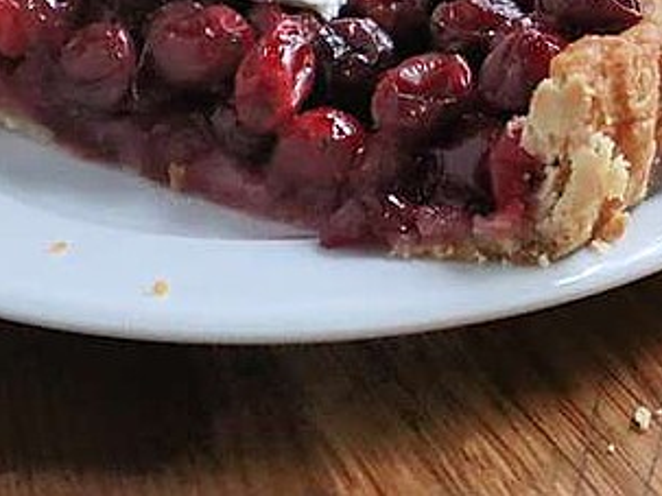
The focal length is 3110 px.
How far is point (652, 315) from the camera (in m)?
0.426
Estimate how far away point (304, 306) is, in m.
0.390
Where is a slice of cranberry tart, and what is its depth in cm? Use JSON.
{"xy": [261, 88], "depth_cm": 42.1}
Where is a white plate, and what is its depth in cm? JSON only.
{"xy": [217, 256], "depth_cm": 40.0}
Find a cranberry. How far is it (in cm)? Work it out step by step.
Location: (276, 75)
Edges: (250, 127), (302, 20)
Apparent size = sqrt((302 - 250)^2 + (127 - 20)^2) = 119 px
Actual size: about 1.6 cm
Distance from the camera = focal length * actual size / apparent size = 3110 * 1.6 / 119 = 41.8 cm
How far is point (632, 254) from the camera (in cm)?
40.4
